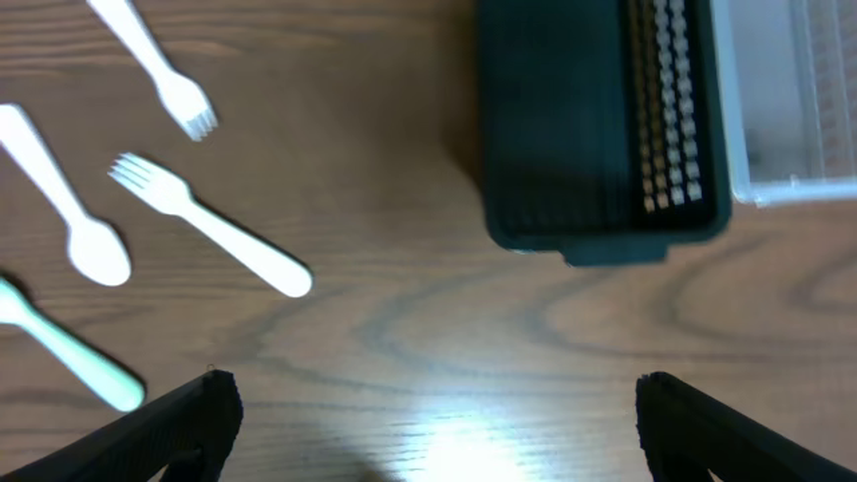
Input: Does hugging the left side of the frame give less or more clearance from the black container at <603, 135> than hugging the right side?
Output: more
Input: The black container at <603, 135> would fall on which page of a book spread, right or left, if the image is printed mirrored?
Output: left
